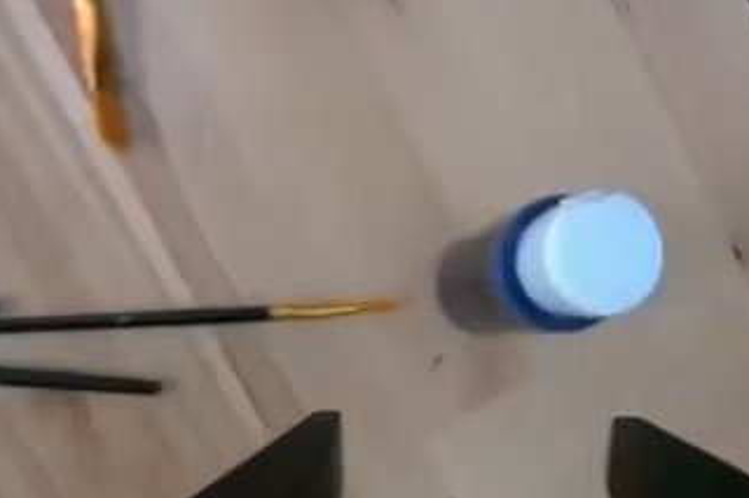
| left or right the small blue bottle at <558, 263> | Right |
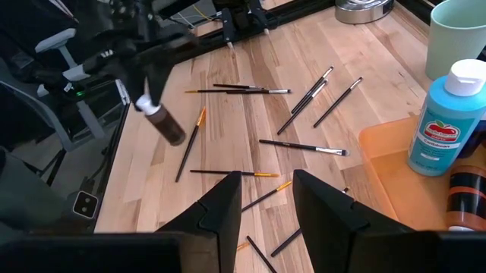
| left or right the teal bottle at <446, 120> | Right |
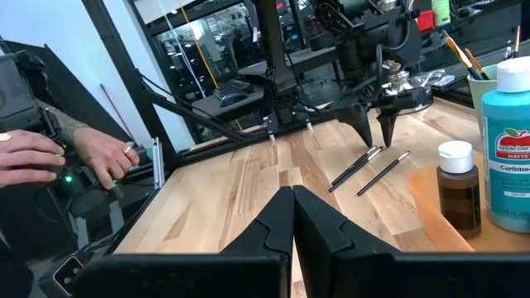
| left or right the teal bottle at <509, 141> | Right |
